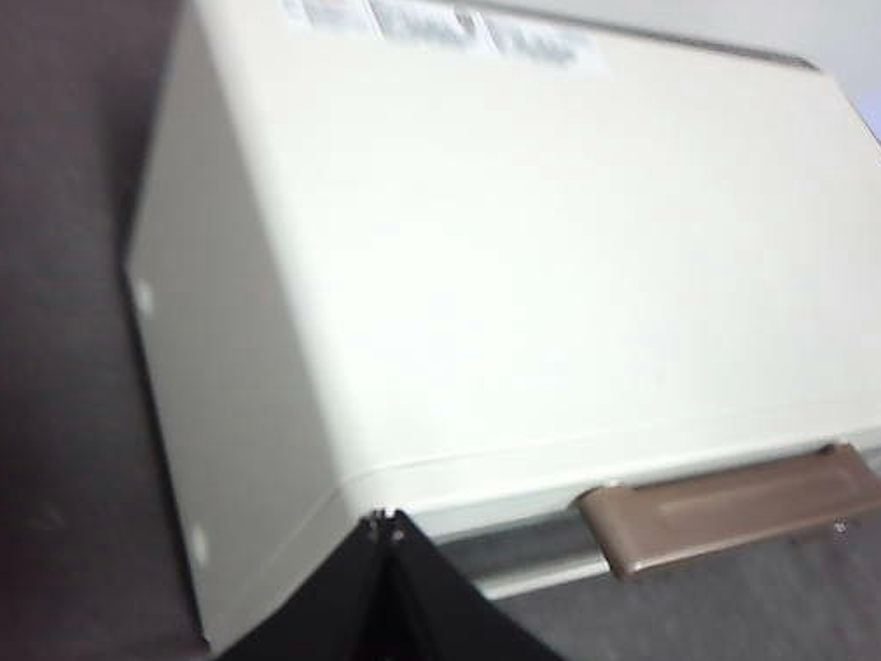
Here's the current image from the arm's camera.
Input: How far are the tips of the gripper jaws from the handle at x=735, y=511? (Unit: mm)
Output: I'd put it at 180 mm.
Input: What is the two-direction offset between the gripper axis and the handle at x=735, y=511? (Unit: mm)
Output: It's 113 mm to the right and 62 mm down in the gripper's frame.
